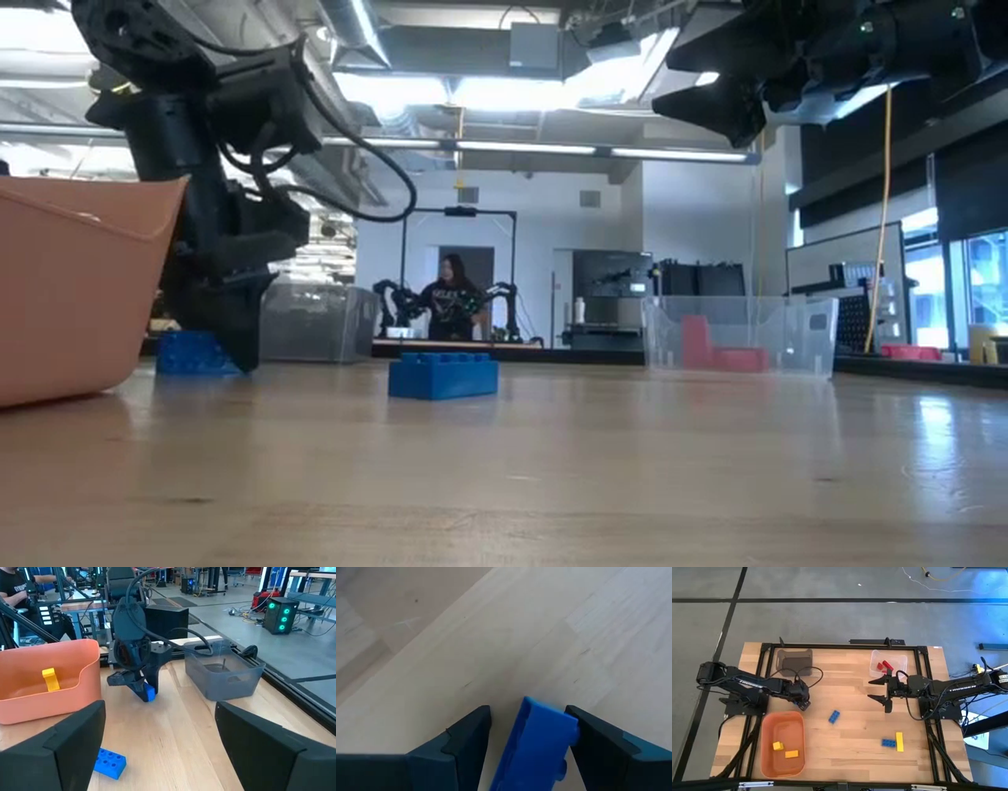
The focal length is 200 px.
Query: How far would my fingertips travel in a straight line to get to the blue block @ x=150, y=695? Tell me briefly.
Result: Roughly 37.1 centimetres.
